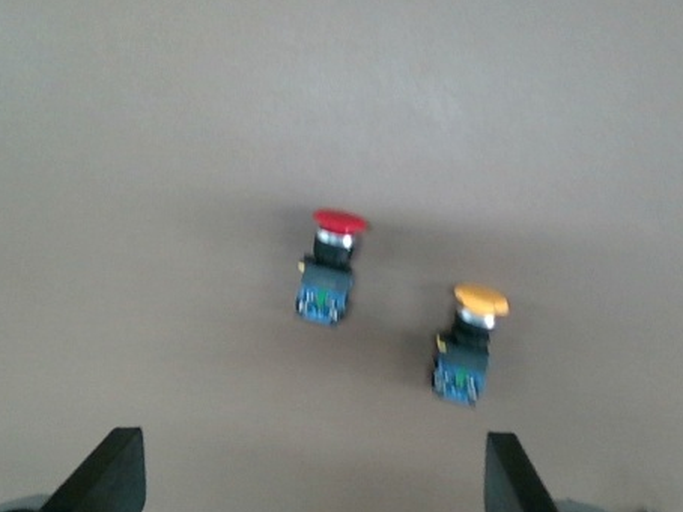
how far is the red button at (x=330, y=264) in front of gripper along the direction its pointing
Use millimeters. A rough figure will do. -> 258
